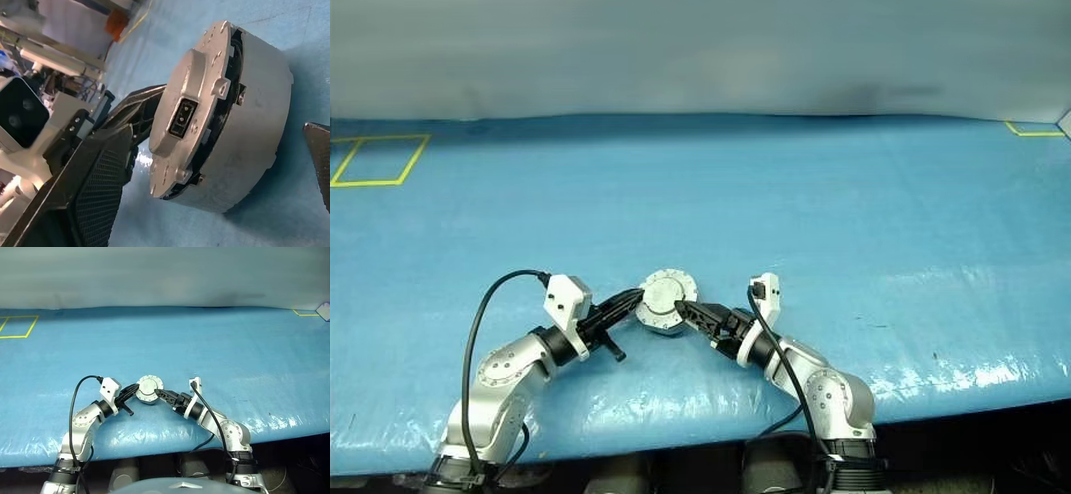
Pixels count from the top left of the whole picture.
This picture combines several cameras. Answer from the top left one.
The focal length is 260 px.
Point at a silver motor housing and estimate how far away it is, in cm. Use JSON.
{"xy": [244, 138], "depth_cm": 10.5}
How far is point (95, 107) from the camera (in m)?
0.184
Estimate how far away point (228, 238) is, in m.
0.142
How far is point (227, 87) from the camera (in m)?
0.100
